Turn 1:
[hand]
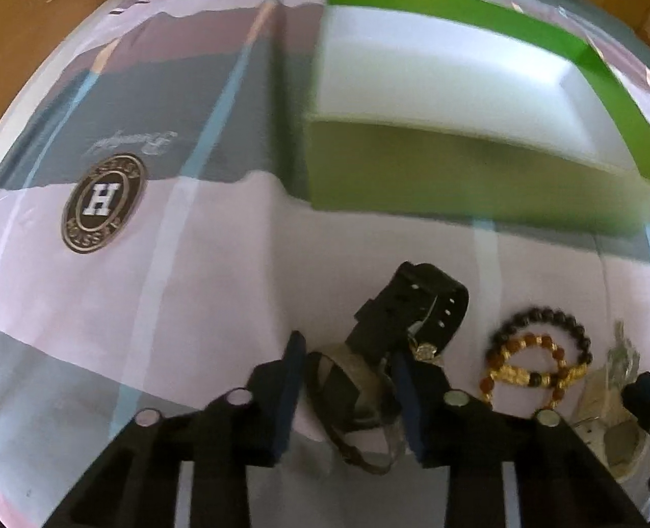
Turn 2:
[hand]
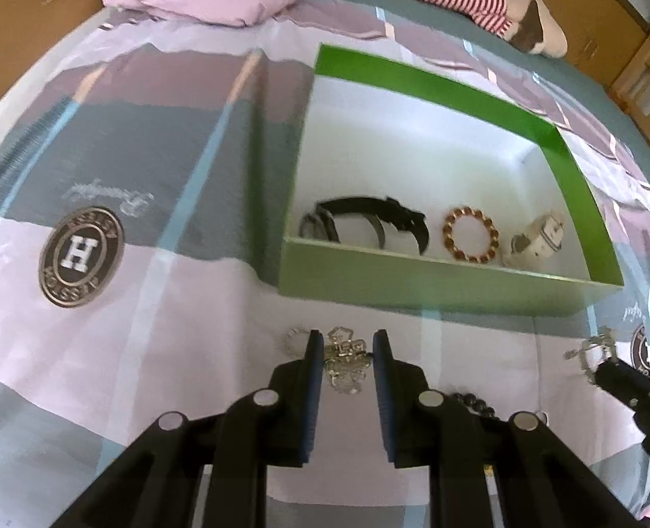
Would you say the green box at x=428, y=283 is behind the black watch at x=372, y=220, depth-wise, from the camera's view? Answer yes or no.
no
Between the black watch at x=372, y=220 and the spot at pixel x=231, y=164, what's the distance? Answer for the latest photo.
roughly 121 millimetres
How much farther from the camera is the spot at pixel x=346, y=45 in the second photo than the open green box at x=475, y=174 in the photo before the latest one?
239 millimetres
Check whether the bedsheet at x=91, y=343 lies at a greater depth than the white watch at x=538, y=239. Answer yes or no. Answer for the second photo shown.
no
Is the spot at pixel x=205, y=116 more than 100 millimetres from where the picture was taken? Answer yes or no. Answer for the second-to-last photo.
yes
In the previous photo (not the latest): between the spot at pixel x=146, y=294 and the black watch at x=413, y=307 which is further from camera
the spot at pixel x=146, y=294
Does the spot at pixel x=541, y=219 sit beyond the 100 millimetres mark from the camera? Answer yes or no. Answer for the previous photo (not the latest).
yes
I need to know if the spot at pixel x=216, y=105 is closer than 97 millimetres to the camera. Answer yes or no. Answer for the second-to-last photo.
no
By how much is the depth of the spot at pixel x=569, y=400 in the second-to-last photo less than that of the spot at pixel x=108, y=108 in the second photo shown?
112 millimetres
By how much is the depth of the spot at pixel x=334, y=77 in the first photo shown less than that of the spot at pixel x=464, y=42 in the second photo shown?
277 millimetres
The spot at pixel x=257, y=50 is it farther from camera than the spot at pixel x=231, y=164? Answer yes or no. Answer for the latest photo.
yes
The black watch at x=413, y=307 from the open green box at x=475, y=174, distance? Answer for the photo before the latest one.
roughly 77 millimetres
